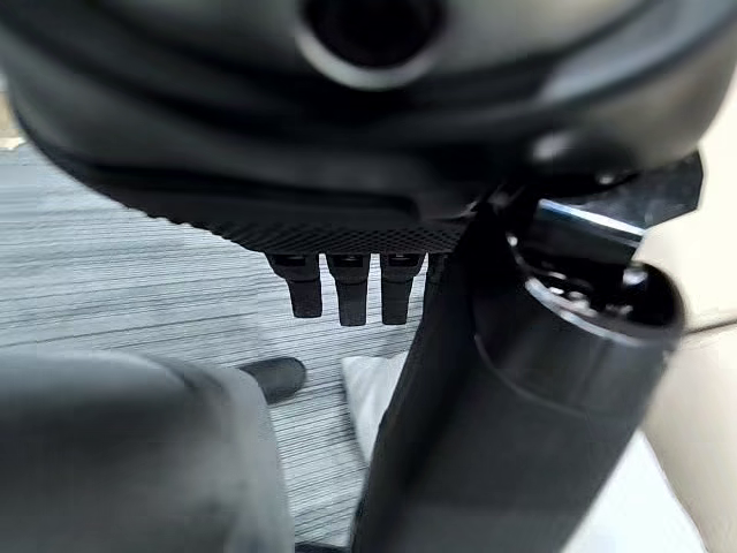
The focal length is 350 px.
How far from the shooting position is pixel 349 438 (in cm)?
59.2

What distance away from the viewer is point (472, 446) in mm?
67

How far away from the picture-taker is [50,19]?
0.04 metres

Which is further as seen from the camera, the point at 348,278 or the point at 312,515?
the point at 312,515

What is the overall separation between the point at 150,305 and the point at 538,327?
0.63 m

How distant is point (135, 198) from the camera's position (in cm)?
6.2

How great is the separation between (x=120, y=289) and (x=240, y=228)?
23.88 inches

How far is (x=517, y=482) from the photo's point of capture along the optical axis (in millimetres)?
67

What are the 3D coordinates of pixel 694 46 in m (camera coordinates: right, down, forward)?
(0.037, -0.029, 0.041)

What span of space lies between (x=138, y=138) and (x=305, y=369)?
0.56m

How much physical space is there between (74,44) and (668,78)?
76 millimetres

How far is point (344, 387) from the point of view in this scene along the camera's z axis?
1.979 feet

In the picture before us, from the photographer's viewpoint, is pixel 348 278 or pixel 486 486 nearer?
pixel 486 486

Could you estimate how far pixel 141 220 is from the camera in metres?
0.57

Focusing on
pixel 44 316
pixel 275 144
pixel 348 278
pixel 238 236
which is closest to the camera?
pixel 275 144

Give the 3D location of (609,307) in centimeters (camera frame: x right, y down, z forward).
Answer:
(3.9, 0.3, 6.1)

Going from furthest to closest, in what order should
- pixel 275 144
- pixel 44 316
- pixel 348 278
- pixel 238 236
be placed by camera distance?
1. pixel 44 316
2. pixel 348 278
3. pixel 238 236
4. pixel 275 144

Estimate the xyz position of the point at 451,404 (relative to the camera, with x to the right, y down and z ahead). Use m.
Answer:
(0.013, 0.022, 0.067)

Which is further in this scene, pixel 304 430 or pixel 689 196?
pixel 304 430

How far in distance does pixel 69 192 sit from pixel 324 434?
0.56 meters

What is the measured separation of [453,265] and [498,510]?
0.05 meters

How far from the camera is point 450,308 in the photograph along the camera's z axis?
68 millimetres

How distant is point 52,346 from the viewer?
51.1cm
